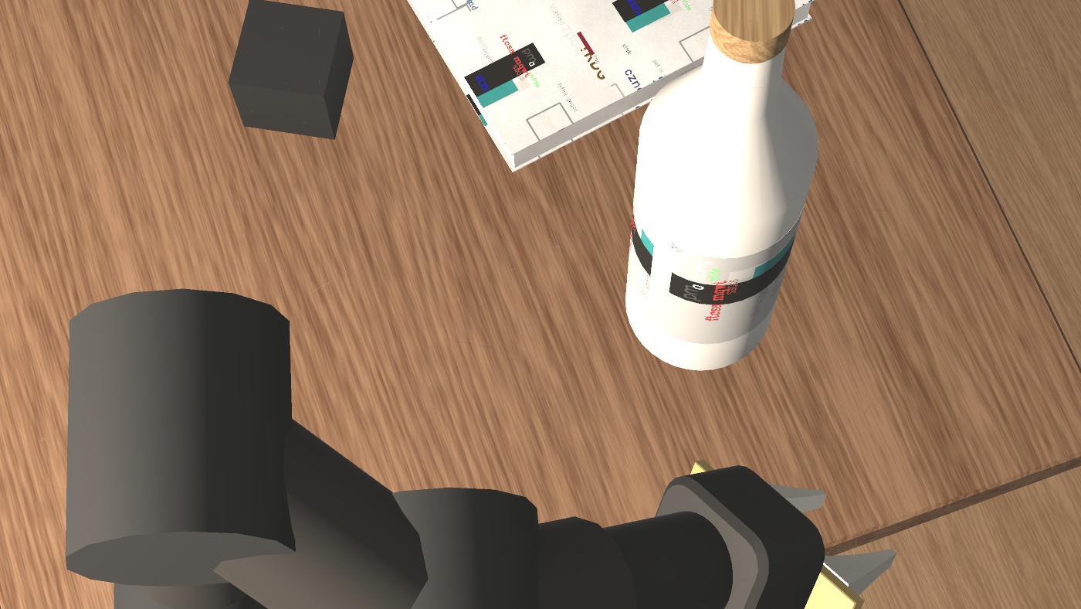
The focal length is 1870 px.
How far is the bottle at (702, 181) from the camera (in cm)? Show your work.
True size ≈ 7.3 cm
Opposite edges: (635, 175), (807, 191)
Apparent size = √((807 - 635)² + (191 - 175)²) = 173 px
Distance = focal length · true size / apparent size = 1870 · 7.3 / 173 = 78.9 cm
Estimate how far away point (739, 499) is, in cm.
75.6
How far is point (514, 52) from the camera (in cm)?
99.3
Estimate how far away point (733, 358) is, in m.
0.944
